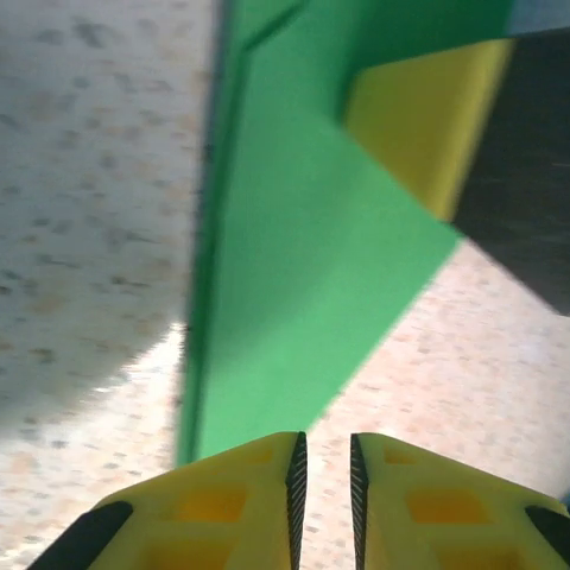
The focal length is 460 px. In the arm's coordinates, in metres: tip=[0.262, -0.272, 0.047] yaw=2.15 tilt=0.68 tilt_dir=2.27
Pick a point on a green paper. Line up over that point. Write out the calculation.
Green paper: at (320, 249)
Spot straight below the gripper: (235, 370)
Error right in the image ≈ 0.027 m
Error up in the image ≈ 0.027 m
Image right, in the arm's axes = (cos(yaw), sin(yaw)) = (cos(2.15), sin(2.15)) = (-0.547, 0.837)
Image up, in the arm's axes = (-sin(yaw), cos(yaw)) = (-0.837, -0.547)
Move = error right × image right + error up × image up = 0.027 × (-0.547, 0.837) + 0.027 × (-0.837, -0.547) = (-0.037, 0.008) m
Target = tip + move = (0.262, -0.272) + (-0.037, 0.008) = (0.225, -0.264) m
Length of the move = √((-0.037)² + 0.008²) = 0.038 m
Already lined up (within 0.02 m)? 0.038 ≥ 0.02, so no
